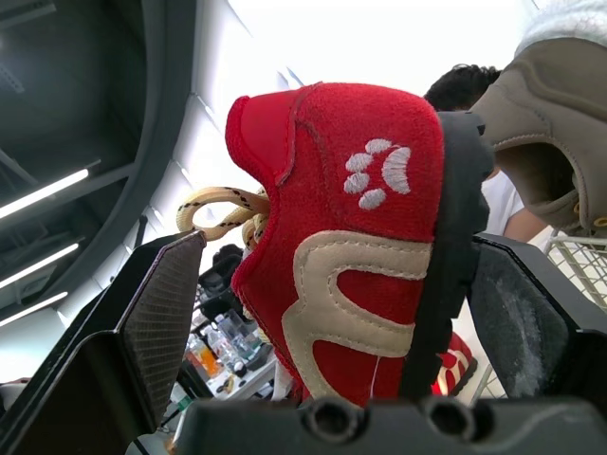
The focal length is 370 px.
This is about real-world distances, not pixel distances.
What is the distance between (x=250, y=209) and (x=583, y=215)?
19.9 cm

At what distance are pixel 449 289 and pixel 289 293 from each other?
1.63 inches

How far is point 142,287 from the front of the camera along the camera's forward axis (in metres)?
0.069

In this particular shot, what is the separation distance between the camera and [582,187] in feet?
0.629

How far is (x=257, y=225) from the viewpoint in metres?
0.115

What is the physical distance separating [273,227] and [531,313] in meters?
0.061

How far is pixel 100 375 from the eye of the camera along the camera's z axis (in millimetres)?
60

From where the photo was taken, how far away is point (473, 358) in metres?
0.499

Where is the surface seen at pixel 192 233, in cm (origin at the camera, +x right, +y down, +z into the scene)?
(-3.1, 0.2, 10.3)

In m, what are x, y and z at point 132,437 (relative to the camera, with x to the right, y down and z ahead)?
(-0.032, 0.039, 0.068)

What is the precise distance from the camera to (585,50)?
0.586 feet

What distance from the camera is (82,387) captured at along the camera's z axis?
5.7cm

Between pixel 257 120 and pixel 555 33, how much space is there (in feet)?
0.588

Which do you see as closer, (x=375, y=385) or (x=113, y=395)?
(x=113, y=395)

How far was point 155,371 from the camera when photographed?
7.1 cm

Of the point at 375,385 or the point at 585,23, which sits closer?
the point at 375,385

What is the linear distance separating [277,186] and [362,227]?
0.080 feet

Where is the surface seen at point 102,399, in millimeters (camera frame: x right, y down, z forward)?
(-34, 29, 61)

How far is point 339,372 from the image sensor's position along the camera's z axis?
0.103 meters

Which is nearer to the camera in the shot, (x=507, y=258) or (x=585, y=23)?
(x=507, y=258)

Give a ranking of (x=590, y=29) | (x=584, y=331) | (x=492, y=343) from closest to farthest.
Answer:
(x=584, y=331) → (x=492, y=343) → (x=590, y=29)

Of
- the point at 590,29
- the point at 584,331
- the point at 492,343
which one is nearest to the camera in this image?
the point at 584,331

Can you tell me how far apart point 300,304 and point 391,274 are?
2.6 centimetres
